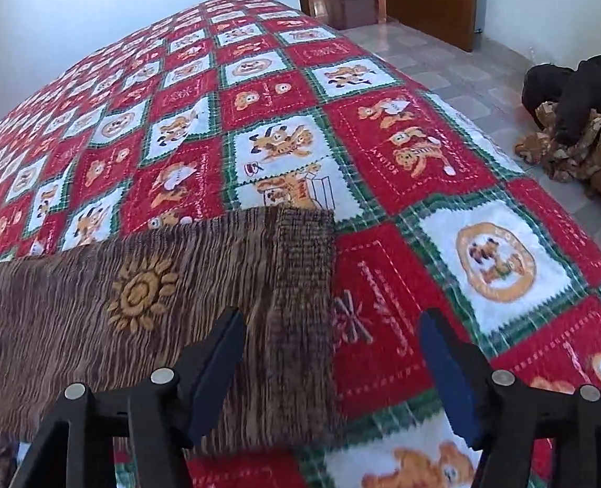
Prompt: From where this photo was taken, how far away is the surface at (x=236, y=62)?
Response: The surface at (x=236, y=62) sits about 379 mm away.

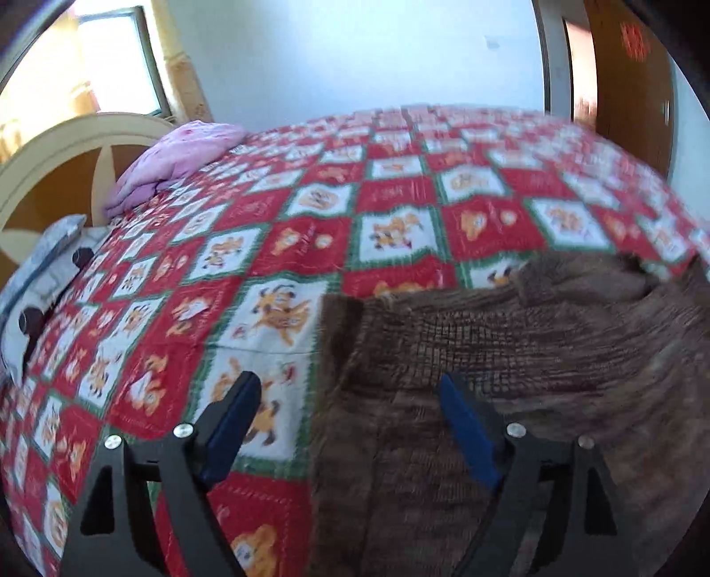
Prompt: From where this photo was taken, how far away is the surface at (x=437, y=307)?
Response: The surface at (x=437, y=307) sits about 160 mm away.

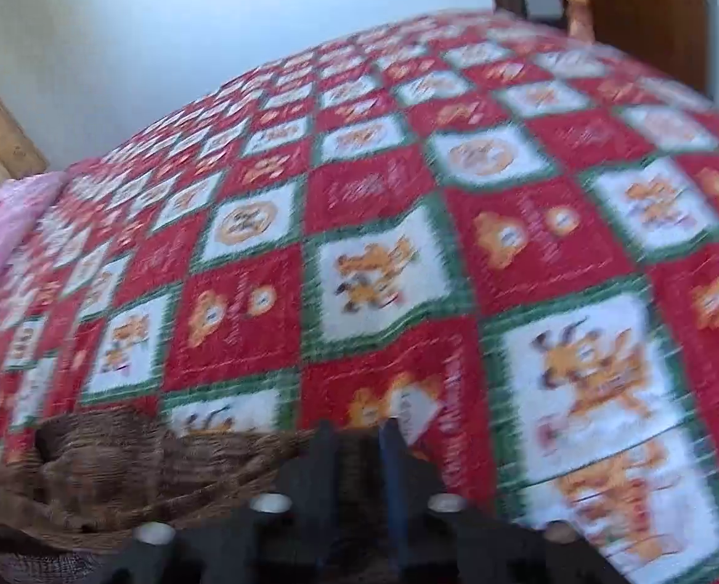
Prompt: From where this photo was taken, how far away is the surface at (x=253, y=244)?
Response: The surface at (x=253, y=244) sits about 264 mm away.

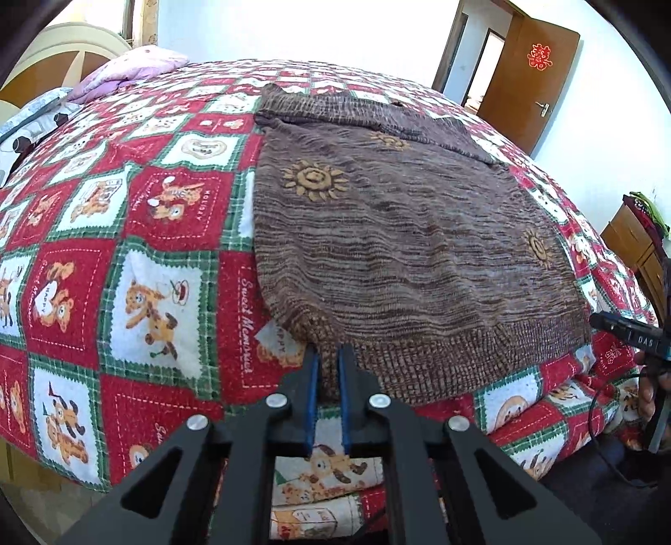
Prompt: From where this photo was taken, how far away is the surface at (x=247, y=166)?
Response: The surface at (x=247, y=166) sits about 204 mm away.

